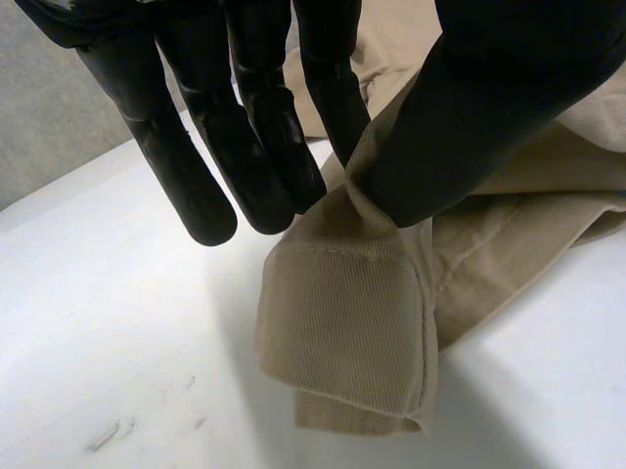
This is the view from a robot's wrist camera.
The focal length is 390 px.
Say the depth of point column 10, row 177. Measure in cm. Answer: 60.9
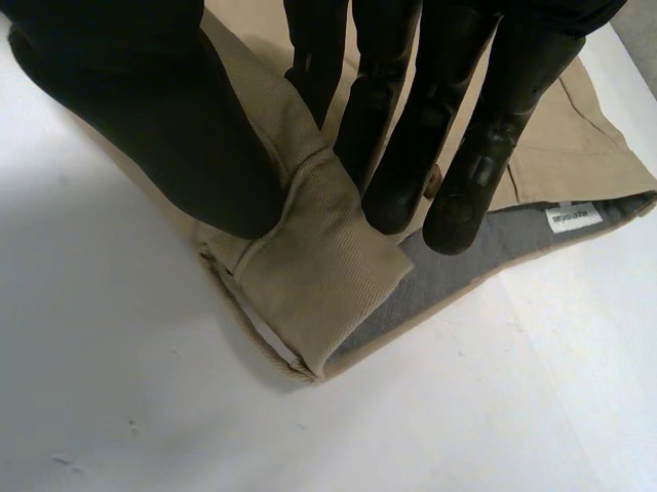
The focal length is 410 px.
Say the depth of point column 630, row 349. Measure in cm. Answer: 26.0
